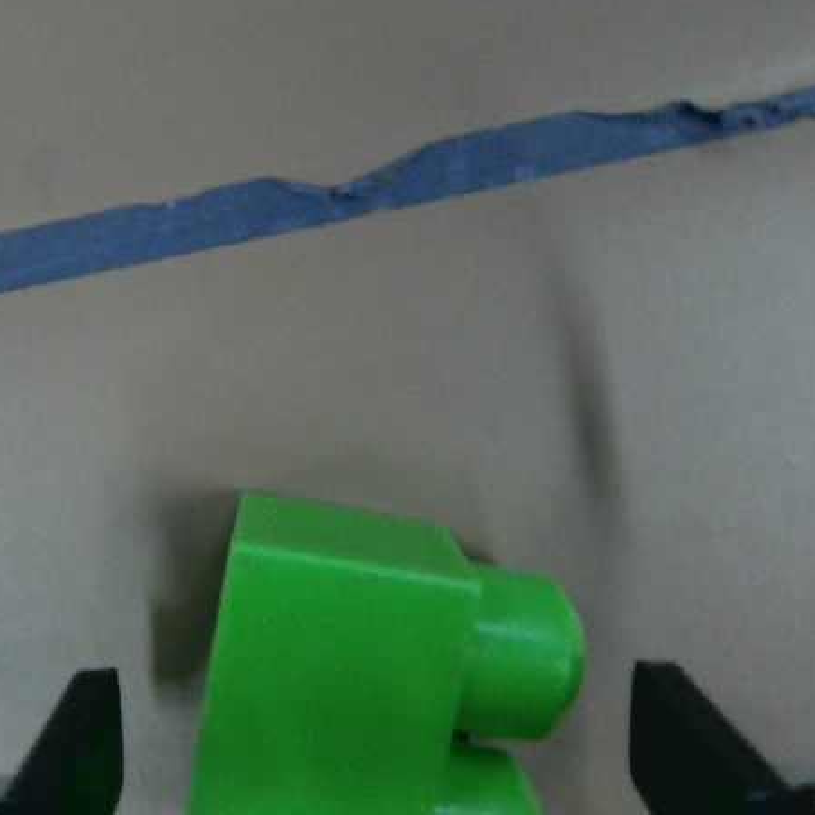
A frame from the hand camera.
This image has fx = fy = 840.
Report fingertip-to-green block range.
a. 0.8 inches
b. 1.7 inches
b.
